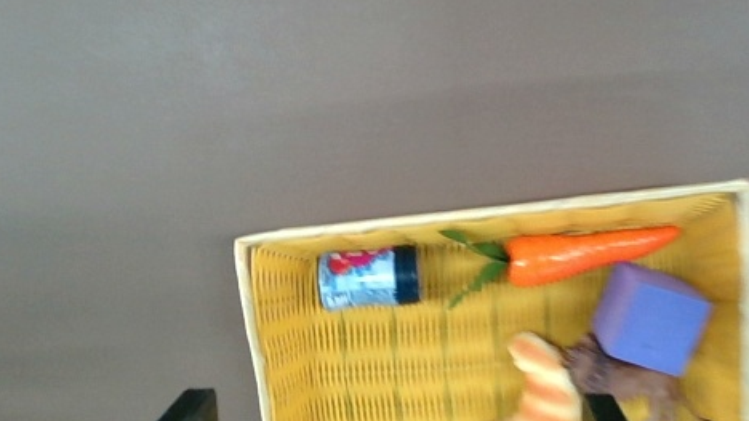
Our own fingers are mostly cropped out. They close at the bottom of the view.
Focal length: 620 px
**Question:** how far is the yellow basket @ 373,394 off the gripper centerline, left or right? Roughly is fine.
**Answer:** left 2 inches

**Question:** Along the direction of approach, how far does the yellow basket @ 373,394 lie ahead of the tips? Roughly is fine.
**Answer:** about 14 inches

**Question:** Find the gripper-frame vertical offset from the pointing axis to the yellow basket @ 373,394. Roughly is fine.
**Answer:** down 7 inches

